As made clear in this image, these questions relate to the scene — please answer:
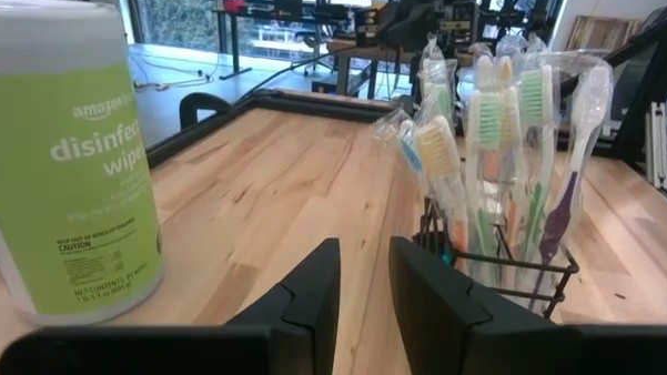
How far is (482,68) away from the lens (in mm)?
208

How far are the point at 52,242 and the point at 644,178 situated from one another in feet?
2.559

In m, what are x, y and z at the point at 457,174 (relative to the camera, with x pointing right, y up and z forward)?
(0.062, 0.006, 0.178)

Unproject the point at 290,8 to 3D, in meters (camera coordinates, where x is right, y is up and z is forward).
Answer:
(-0.470, 1.949, 3.897)

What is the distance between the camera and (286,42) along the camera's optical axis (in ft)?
14.546

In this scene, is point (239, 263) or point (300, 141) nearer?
point (239, 263)

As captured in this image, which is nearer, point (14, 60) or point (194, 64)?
point (14, 60)

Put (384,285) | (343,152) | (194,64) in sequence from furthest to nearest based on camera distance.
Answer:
1. (194,64)
2. (343,152)
3. (384,285)

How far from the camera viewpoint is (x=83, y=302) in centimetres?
25.2

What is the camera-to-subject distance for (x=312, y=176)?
20.02 inches

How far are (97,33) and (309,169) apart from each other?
0.344 meters

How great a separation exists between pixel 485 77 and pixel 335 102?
1.997 feet

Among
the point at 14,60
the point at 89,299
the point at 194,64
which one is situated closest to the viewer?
the point at 14,60

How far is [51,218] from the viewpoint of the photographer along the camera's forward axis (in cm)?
21.9

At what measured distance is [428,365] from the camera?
0.244ft

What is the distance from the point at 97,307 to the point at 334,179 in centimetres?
31.8

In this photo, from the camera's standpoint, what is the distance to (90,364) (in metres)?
0.035

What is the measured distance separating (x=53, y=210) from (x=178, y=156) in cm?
32.8

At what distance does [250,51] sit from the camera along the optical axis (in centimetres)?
462.9

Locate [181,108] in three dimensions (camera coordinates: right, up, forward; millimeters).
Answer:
(-291, 152, 686)

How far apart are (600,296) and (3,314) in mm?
502

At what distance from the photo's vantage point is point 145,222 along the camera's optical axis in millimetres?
275

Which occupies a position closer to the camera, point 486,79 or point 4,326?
point 486,79
